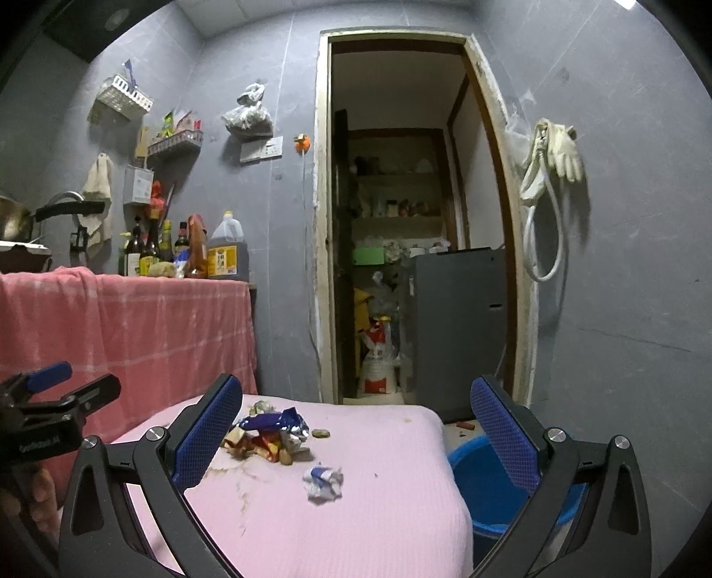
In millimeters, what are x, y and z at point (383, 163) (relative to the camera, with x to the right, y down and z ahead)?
(255, -1133, 2127)

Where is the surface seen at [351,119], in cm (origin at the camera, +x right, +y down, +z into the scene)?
(-1.4, -147.0, 193.7)

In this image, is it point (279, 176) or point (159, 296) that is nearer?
point (159, 296)

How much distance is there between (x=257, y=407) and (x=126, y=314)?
0.892 feet

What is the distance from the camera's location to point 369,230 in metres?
2.136

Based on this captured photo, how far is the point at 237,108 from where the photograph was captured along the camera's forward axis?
2.614 feet

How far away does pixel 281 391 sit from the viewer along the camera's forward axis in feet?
2.914

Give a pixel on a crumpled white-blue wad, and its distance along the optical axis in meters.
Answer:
(324, 482), 0.218 meters

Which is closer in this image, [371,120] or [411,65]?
[411,65]

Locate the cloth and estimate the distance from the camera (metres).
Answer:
(378, 524), 0.175 metres

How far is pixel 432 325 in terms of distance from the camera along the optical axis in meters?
1.205

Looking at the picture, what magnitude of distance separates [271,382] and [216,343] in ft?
1.080

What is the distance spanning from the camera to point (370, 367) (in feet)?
5.779

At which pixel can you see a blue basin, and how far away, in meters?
(489, 484), 0.413 meters

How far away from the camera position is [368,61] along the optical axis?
133.4 centimetres

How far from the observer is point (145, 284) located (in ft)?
1.257

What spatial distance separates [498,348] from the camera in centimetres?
119.1

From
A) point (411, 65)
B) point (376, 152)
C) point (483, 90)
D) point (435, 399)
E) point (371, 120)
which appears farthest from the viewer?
point (376, 152)

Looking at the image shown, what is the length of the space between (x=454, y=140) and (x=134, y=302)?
230.1cm

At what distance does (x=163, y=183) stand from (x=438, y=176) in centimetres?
196.0
